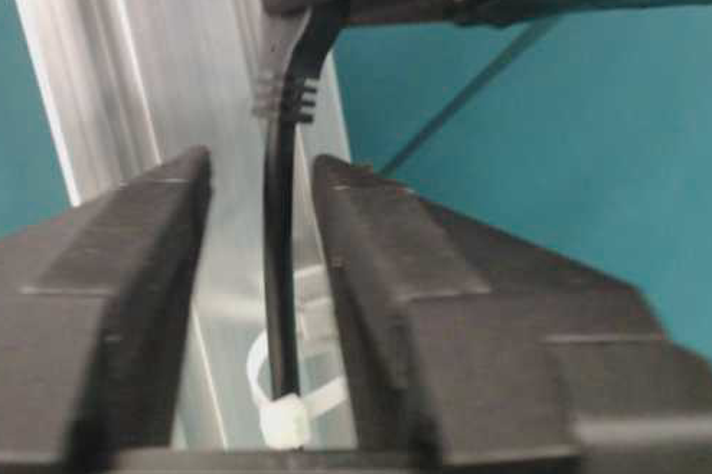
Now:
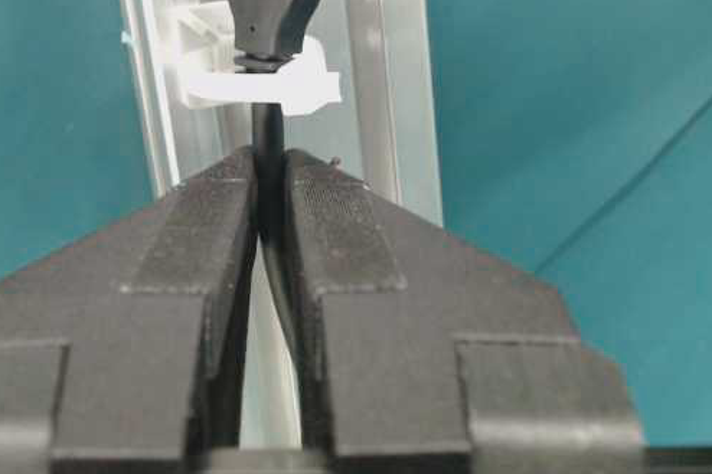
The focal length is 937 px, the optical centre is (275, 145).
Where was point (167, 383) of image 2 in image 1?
on the gripper
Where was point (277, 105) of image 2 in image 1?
moved
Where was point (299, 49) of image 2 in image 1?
moved
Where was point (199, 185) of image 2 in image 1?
on the gripper
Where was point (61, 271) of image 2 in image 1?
on the gripper
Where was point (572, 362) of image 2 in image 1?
on the gripper
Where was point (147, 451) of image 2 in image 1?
on the gripper
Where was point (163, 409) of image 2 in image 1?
on the gripper
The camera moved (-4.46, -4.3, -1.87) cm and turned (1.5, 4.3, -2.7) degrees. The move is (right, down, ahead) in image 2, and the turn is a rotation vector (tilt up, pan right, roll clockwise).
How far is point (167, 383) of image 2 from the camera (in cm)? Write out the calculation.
In image 1: it moves with the camera, so can't triangulate
Depth by eye ≈ 8.2 cm
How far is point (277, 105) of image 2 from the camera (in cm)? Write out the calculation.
In image 1: it moved, so can't triangulate
Depth by eye ≈ 13.8 cm
